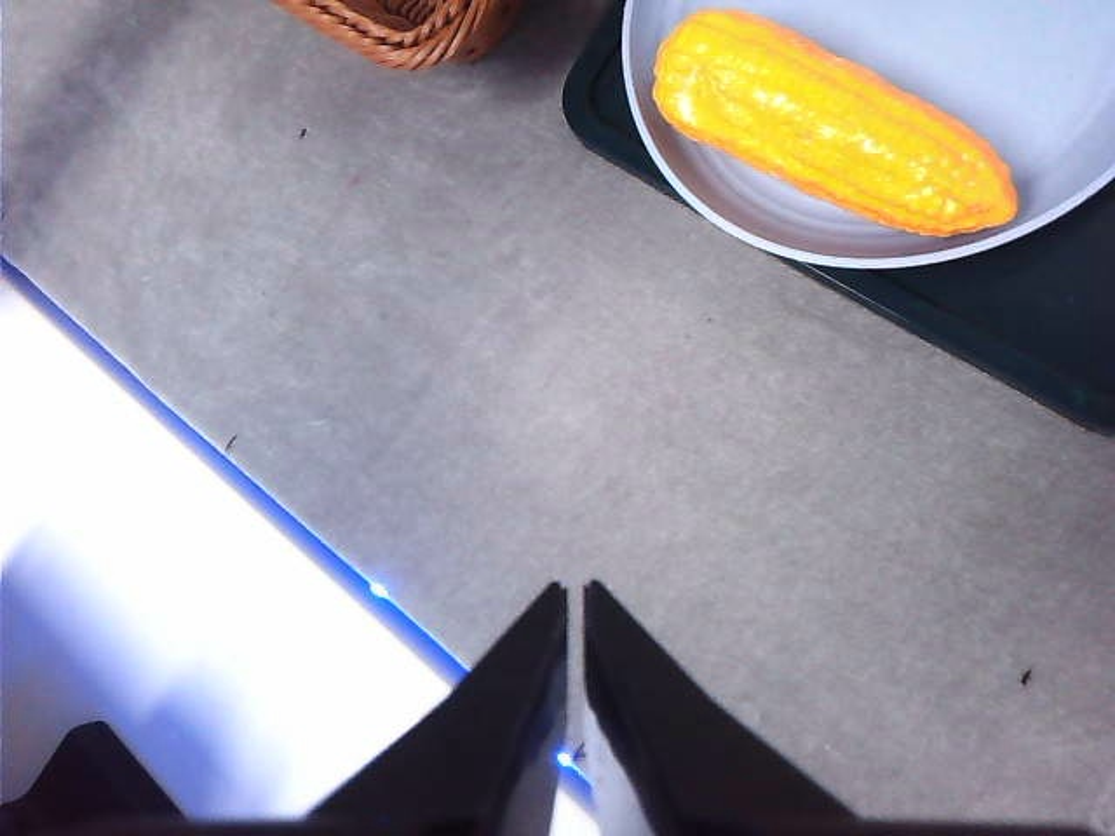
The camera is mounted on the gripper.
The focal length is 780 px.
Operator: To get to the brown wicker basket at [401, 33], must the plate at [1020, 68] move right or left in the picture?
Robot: left
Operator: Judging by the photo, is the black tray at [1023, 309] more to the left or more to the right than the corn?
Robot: right
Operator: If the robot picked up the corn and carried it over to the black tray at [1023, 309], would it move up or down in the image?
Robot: down
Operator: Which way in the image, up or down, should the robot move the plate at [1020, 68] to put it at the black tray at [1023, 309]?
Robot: down
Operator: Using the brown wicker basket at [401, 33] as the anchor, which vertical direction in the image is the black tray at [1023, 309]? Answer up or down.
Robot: down
